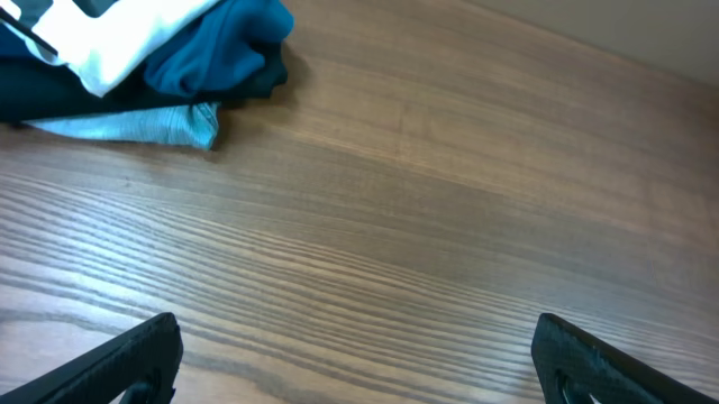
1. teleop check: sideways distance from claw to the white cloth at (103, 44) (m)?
0.197 m left to line up with the white cloth at (103, 44).
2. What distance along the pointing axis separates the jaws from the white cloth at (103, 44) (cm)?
It's 23.1 cm.
